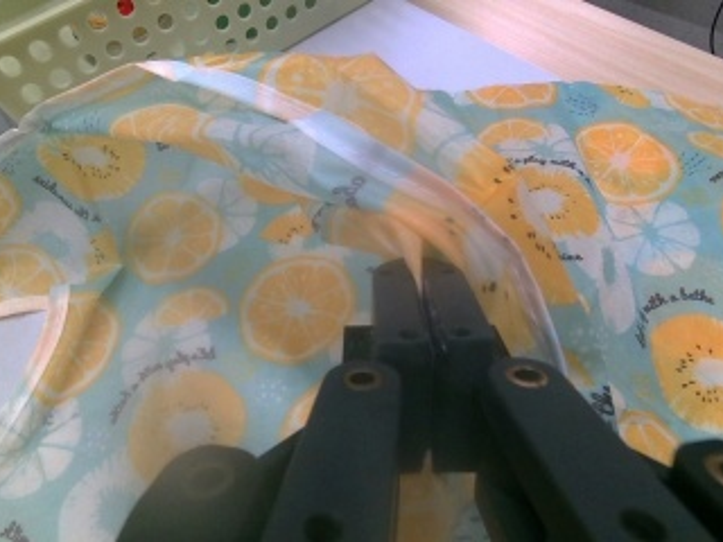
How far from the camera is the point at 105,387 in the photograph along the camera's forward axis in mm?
202

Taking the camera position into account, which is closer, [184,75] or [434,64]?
[184,75]

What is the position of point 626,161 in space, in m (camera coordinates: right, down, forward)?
(0.129, -0.053, 0.236)

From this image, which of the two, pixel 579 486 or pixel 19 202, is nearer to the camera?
pixel 579 486

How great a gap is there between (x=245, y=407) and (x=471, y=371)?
0.13m

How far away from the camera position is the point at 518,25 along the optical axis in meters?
0.33

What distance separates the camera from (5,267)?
0.22 m

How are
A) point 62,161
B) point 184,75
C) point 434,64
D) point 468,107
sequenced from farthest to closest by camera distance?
1. point 434,64
2. point 468,107
3. point 62,161
4. point 184,75

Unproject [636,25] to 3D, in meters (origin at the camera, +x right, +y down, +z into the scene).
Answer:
(0.186, -0.166, 0.326)

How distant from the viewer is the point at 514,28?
33.3 cm

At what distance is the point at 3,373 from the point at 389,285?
0.20m

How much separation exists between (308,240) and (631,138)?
0.554 ft

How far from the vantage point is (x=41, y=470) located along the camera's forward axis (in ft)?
0.61

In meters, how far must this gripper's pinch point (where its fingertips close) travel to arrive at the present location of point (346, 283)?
0.09

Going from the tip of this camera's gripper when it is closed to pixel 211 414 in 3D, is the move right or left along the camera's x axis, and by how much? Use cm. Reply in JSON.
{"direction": "left", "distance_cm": 6.9}

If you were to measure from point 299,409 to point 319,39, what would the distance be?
0.25 metres

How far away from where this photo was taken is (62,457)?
0.19 meters

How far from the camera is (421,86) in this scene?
0.948ft

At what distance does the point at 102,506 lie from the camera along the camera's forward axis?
0.18m

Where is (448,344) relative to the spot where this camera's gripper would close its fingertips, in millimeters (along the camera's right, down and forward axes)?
(3, 5, -35)

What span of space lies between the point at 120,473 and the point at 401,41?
0.28 metres

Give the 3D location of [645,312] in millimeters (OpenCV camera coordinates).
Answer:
(116, 17, 197)

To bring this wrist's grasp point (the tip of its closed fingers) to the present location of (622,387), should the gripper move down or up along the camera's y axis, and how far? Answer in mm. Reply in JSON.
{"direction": "down", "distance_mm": 37}

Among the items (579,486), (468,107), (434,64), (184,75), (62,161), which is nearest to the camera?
(579,486)

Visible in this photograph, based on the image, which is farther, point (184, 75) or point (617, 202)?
point (617, 202)

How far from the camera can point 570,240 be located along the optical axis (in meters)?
0.20
